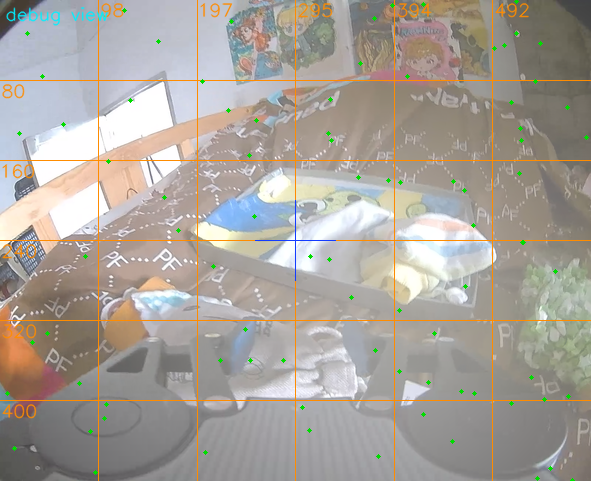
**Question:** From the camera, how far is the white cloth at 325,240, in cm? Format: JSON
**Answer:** {"estimate_cm": 28.6}

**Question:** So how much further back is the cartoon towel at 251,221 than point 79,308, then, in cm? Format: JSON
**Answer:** {"estimate_cm": 19.3}

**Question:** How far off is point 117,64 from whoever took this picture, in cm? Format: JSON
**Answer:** {"estimate_cm": 133.4}

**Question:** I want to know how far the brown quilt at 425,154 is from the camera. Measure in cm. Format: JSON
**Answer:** {"estimate_cm": 46.4}

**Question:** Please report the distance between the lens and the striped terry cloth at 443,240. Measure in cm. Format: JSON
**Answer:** {"estimate_cm": 23.7}

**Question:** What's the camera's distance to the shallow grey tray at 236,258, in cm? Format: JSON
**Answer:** {"estimate_cm": 33.0}

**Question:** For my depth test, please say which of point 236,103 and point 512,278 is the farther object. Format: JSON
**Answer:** {"estimate": "point 236,103"}

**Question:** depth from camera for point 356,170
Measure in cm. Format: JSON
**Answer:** {"estimate_cm": 49.2}

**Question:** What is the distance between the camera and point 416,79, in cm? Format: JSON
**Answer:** {"estimate_cm": 57.8}

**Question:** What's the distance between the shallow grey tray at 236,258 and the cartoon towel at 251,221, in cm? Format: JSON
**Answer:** {"estimate_cm": 11.7}

